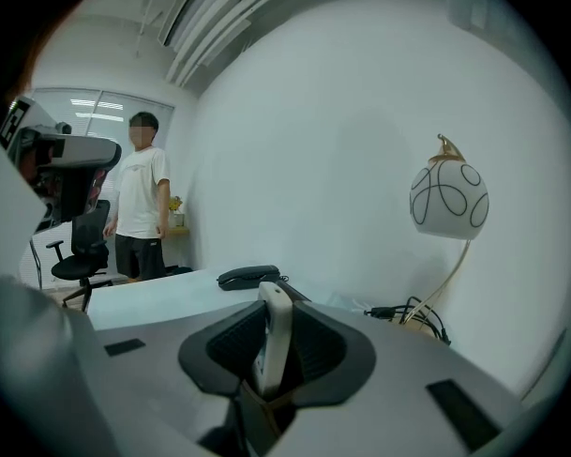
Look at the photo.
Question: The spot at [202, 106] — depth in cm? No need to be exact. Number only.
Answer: 125

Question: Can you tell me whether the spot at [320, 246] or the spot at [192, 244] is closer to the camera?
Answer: spot at [320, 246]

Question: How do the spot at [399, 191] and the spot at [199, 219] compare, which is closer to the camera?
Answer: spot at [399, 191]

